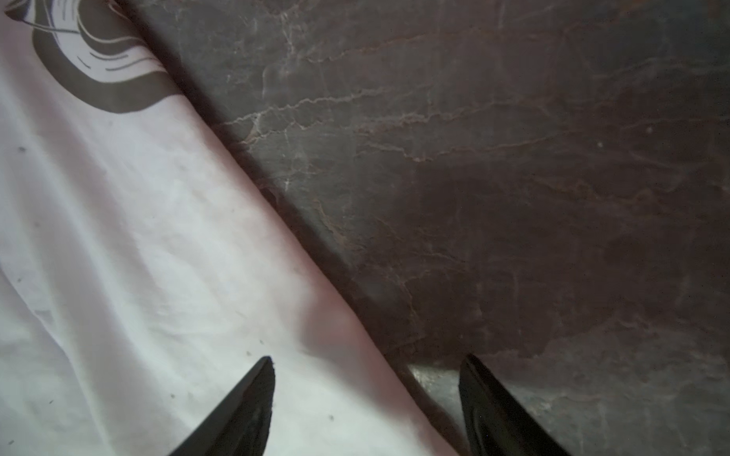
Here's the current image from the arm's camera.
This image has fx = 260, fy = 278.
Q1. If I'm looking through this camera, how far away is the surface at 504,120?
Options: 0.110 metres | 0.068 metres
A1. 0.110 metres

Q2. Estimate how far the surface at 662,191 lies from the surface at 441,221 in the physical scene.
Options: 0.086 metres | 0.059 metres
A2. 0.086 metres

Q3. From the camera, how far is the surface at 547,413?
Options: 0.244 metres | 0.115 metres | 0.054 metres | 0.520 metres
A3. 0.115 metres

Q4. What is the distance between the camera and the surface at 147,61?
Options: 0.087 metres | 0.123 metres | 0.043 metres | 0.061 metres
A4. 0.123 metres

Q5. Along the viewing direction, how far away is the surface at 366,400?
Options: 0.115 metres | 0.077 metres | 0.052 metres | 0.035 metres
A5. 0.115 metres

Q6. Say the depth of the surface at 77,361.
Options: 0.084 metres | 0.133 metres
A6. 0.133 metres

